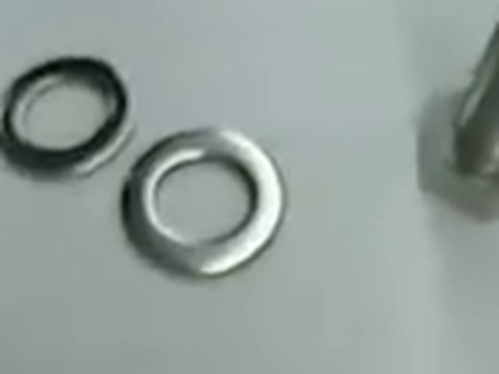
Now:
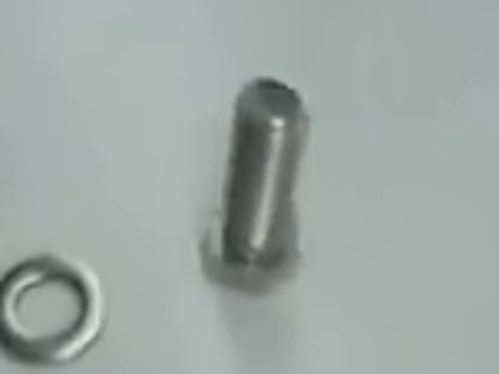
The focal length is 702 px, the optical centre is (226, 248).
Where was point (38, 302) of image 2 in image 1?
[189, 190]
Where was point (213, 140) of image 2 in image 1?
[432, 16]
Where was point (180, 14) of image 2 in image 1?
out of view
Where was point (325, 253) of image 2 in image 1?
out of view
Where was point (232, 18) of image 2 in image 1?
out of view
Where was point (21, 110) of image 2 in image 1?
out of view
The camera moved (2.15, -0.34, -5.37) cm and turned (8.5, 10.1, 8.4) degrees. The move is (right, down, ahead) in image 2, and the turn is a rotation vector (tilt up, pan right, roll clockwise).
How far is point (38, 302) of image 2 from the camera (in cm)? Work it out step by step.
In image 1: (189, 190)
Lens distortion: too large to triangulate
Estimated depth: about 21.3 cm
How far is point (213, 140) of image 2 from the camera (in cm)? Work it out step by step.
In image 1: (432, 16)
Lens distortion: too large to triangulate
Estimated depth: about 25.5 cm
